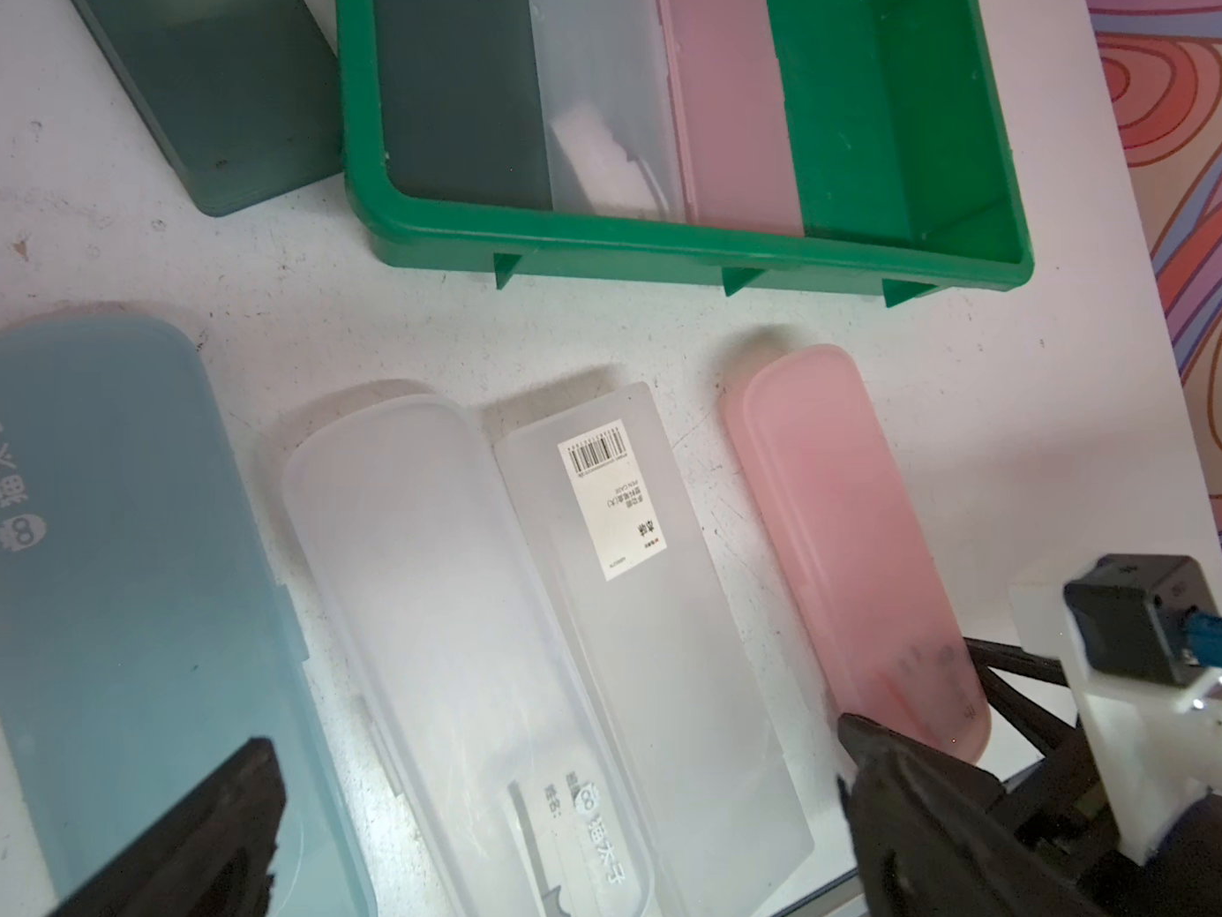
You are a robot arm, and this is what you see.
What does the barcode-labelled frosted case at <642, 632> measure lengthwise (centimeters)? Return JSON.
=> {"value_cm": 21}
Looking at this photo, what's the depth of the blue pencil case at <119, 616> (centimeters)? Return JSON.
=> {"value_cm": 18}
What depth would a depth sensor at the camera report for the round-ended frosted case at <449, 652> (centimeters)? Return JSON.
=> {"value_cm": 22}
Work out how far the barcode-labelled frosted case at <642, 632> is from the camera's viewpoint. (in centimeters) Return JSON.
=> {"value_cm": 24}
